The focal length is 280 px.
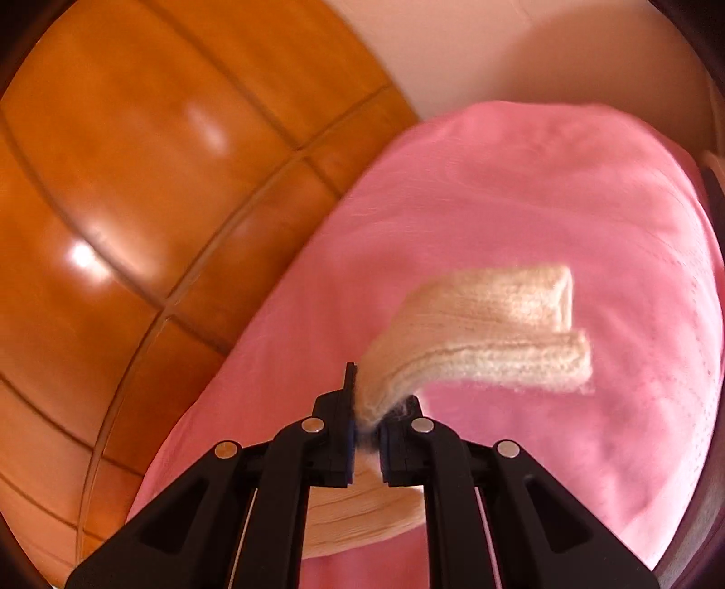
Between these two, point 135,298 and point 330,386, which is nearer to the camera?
point 330,386

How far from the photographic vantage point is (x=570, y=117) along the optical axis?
0.891ft

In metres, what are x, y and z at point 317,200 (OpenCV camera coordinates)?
(-0.089, -0.202, 0.520)

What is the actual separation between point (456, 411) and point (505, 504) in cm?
12.8

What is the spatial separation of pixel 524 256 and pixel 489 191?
11.2 cm

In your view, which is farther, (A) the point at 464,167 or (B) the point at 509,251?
(A) the point at 464,167

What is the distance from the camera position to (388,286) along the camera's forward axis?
278 millimetres

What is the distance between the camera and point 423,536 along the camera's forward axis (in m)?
0.122

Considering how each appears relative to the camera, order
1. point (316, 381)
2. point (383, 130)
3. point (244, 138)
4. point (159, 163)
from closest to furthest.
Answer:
point (316, 381)
point (159, 163)
point (244, 138)
point (383, 130)

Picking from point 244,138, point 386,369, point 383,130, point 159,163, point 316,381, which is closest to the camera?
point 386,369

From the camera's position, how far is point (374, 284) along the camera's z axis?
293 mm

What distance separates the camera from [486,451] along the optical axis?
6.5 cm

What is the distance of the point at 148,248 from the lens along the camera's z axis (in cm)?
34.5

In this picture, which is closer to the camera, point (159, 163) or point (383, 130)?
point (159, 163)

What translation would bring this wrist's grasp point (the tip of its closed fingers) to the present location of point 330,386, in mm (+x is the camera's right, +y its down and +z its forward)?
(-31, 38, 118)

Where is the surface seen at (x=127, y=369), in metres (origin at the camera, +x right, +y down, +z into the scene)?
(-0.409, 0.114, 0.350)

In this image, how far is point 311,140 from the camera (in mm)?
475

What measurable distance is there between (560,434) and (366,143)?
62.1 centimetres

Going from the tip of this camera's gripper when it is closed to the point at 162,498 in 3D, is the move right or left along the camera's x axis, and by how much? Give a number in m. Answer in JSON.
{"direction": "left", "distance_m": 0.047}

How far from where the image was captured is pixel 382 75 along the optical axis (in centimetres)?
52.1

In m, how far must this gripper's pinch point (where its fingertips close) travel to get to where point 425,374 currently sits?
0.052

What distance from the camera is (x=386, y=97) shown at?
21.56 inches

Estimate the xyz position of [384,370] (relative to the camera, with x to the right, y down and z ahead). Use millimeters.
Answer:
(7, 21, 88)

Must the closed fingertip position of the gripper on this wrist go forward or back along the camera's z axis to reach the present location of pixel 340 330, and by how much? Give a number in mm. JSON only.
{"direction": "forward", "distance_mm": 152}

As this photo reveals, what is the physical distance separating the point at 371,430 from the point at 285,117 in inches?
21.27

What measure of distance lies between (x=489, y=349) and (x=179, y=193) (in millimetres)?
473

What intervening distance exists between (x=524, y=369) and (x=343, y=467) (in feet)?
0.204
